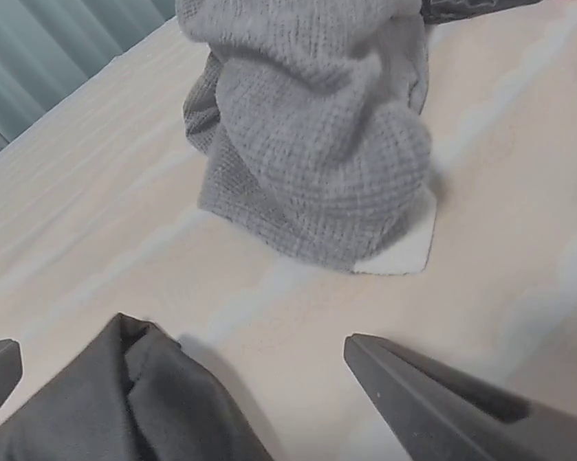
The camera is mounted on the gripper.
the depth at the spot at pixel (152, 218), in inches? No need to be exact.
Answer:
9
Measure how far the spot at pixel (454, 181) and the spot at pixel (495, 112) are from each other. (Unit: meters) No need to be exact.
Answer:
0.05
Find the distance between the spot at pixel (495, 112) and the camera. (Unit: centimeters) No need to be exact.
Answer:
16
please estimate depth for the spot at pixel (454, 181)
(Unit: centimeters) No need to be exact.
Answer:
15
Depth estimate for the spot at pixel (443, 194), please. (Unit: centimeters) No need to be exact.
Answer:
15
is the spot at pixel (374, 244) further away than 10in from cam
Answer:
no
